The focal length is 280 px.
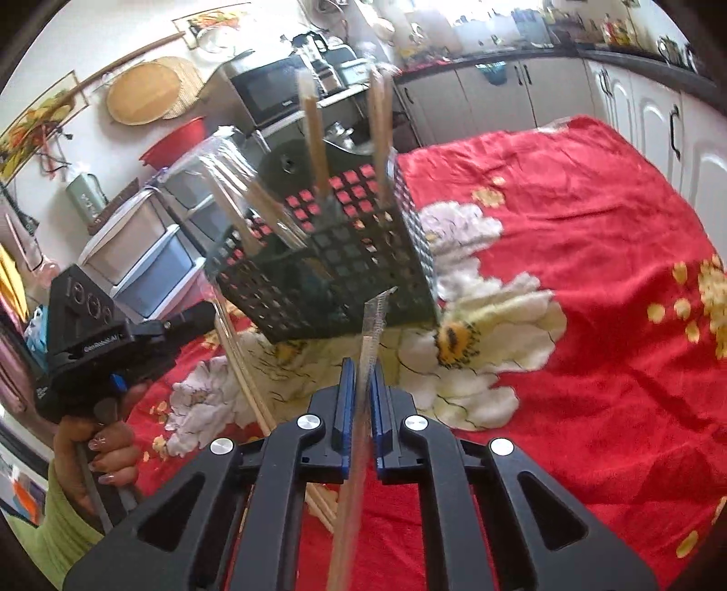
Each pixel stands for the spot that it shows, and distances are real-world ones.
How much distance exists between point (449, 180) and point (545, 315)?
0.271m

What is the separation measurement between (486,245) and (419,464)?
8.77 inches

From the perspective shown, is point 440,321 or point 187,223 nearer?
point 440,321

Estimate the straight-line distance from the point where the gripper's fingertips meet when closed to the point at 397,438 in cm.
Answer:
5.5

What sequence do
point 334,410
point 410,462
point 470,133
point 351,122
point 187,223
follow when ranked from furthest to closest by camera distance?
point 351,122, point 470,133, point 187,223, point 334,410, point 410,462

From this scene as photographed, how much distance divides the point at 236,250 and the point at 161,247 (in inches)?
28.61

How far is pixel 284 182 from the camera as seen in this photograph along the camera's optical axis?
22.3 centimetres

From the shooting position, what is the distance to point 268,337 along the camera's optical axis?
272 mm

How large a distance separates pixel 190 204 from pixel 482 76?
168.1 cm

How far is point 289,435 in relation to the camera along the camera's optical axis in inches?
2.81

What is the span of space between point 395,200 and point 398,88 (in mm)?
1925

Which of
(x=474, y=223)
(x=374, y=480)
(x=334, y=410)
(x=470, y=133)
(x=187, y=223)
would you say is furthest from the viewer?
(x=470, y=133)

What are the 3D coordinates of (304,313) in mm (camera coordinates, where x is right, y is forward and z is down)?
(-48, 236, 12)

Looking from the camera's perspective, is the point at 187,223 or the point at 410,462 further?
the point at 187,223

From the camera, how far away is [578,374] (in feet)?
0.427

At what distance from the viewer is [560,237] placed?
0.200 m

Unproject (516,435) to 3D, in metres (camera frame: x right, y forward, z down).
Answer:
(0.090, 0.129, 0.079)

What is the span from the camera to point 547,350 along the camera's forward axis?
0.491 ft

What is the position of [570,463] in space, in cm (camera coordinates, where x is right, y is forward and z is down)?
(11.5, 9.9, 9.0)

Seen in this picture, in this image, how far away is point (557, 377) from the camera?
0.449 feet

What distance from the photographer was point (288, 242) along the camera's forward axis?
221mm

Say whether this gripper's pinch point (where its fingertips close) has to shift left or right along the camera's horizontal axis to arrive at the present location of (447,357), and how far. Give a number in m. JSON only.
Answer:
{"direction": "right", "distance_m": 0.058}

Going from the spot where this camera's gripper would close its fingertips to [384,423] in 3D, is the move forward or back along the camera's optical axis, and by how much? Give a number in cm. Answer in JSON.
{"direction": "back", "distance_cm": 4.8}

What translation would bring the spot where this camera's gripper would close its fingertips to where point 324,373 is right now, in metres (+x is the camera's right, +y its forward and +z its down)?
(-0.031, 0.088, 0.022)

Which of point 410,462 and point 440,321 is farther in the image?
point 440,321

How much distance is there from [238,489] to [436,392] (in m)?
0.143

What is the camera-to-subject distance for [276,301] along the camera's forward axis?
23.1 centimetres
